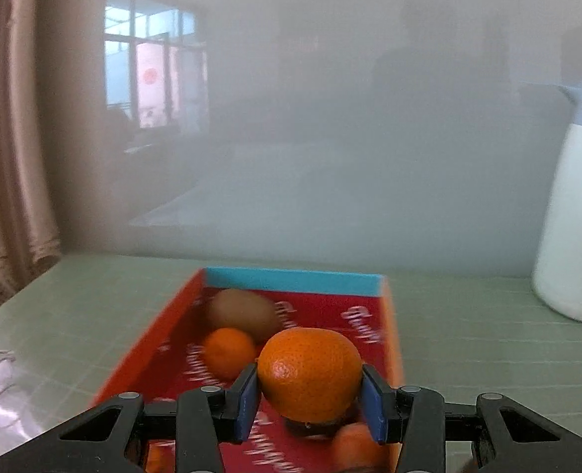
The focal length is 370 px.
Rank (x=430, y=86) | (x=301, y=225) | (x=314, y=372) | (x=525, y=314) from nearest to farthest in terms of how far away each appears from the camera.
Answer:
(x=314, y=372) < (x=525, y=314) < (x=430, y=86) < (x=301, y=225)

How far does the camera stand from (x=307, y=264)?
0.495 meters

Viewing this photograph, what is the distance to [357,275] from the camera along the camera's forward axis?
1.033ft

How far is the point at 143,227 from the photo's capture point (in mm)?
549

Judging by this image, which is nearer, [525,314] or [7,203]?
[525,314]

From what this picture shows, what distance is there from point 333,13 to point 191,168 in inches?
10.96

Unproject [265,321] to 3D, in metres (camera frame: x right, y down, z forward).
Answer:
(-0.021, 0.069, 0.299)

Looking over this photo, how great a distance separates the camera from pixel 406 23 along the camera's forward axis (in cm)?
37.9

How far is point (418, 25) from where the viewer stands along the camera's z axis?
376 mm

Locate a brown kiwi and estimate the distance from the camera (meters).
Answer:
(244, 314), 0.295 meters

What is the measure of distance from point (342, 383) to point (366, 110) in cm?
37.5

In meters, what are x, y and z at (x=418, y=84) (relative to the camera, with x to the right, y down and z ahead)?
(0.147, -0.185, 0.401)

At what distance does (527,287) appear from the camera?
15.47 inches

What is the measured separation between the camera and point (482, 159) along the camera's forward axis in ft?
1.344

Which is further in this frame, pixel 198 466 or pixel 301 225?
pixel 301 225

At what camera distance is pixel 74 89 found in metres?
0.501

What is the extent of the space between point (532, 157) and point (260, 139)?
0.347 metres

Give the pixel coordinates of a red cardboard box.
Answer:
(373,326)

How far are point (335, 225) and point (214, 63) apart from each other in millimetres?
269
